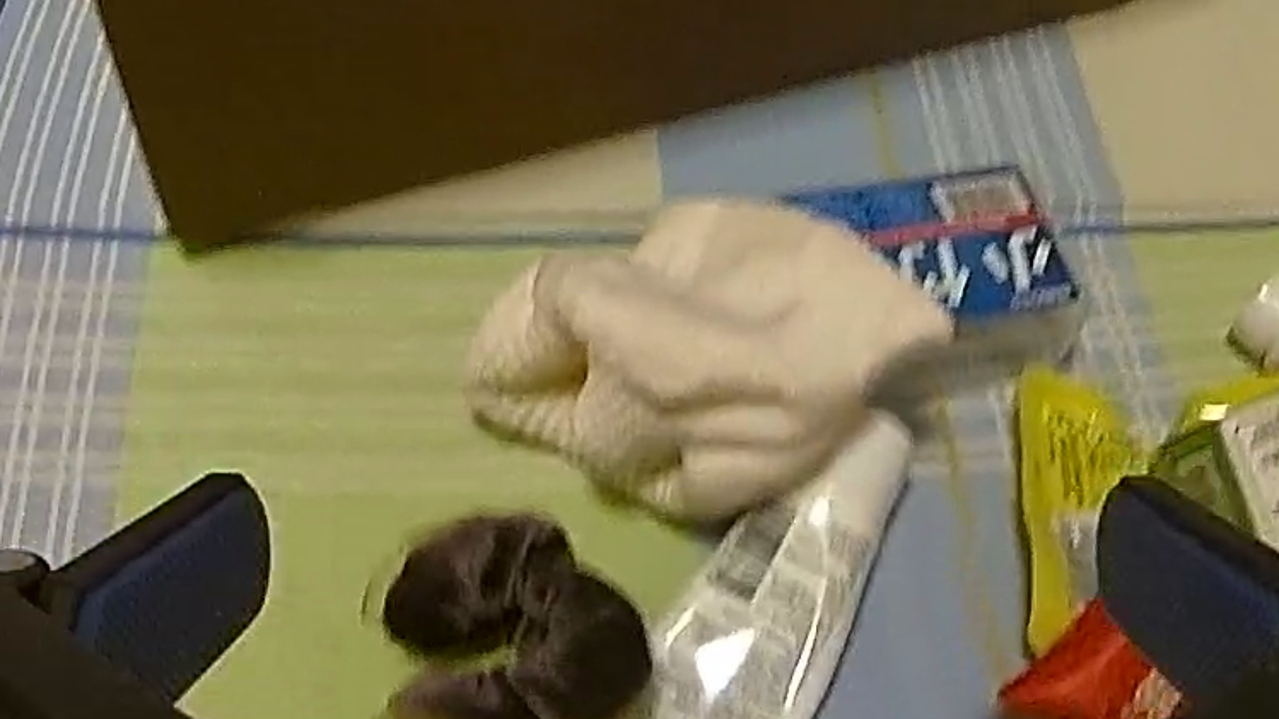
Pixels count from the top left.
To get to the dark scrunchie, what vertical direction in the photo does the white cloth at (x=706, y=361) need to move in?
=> down
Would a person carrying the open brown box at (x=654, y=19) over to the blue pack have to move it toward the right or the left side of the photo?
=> right
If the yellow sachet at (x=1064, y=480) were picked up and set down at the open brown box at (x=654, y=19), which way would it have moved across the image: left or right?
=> left
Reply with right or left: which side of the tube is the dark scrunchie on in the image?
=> left
